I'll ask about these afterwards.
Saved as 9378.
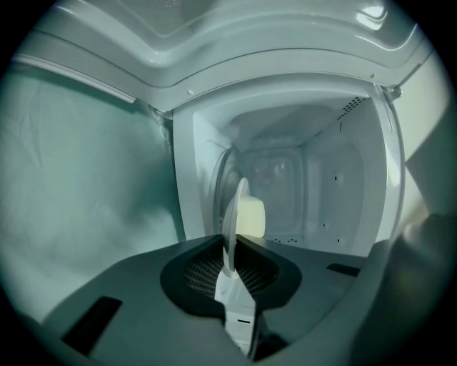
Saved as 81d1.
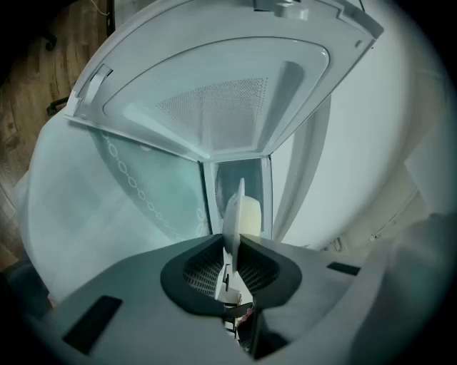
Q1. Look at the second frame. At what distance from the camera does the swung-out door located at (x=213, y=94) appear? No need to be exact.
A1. ~0.09 m

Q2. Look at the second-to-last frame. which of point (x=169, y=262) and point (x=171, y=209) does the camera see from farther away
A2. point (x=171, y=209)

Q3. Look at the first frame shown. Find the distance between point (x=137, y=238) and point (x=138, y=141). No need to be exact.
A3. ~0.09 m

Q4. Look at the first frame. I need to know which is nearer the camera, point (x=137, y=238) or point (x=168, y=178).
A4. point (x=137, y=238)

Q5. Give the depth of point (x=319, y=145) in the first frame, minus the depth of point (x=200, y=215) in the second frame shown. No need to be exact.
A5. -0.18 m

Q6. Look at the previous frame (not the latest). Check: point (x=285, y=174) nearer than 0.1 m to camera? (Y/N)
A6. N

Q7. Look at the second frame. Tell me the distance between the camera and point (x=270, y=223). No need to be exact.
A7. ~0.38 m

